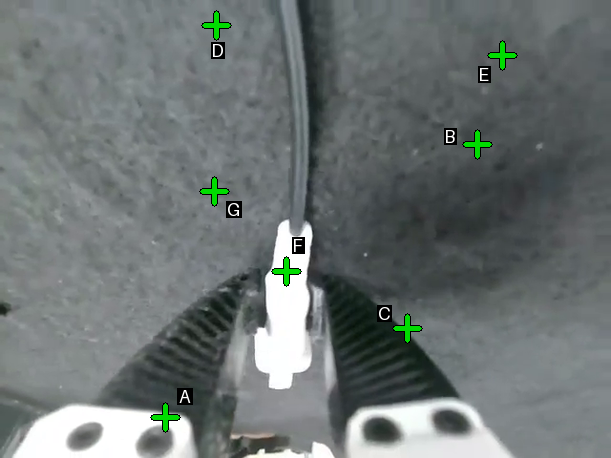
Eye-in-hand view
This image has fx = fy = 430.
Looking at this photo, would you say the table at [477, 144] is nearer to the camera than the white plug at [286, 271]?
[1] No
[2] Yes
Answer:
2
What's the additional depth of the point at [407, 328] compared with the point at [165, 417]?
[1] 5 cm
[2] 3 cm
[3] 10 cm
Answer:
1
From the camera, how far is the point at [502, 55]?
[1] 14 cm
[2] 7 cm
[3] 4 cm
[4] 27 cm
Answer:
2
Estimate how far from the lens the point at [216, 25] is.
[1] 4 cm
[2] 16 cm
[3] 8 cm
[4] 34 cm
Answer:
3
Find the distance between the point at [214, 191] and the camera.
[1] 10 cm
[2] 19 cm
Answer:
1
